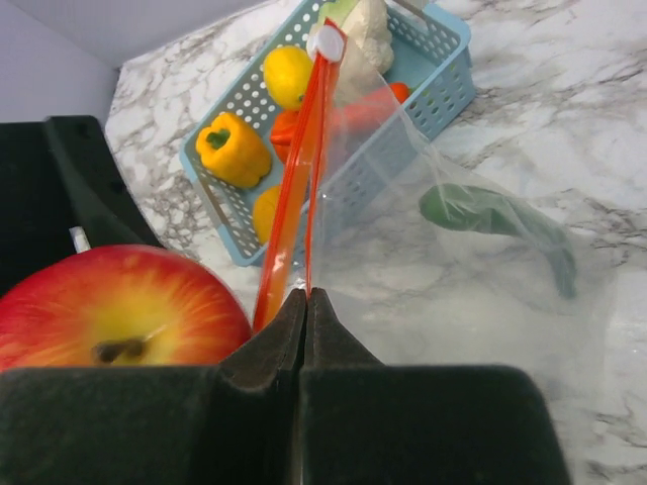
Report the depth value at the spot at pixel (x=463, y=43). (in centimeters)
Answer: 32
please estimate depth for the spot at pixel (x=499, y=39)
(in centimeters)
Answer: 40
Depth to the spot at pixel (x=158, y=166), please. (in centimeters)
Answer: 66
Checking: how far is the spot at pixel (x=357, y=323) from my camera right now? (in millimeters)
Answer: 401
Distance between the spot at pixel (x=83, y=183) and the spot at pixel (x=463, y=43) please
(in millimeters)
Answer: 300
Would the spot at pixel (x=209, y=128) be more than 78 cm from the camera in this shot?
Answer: no
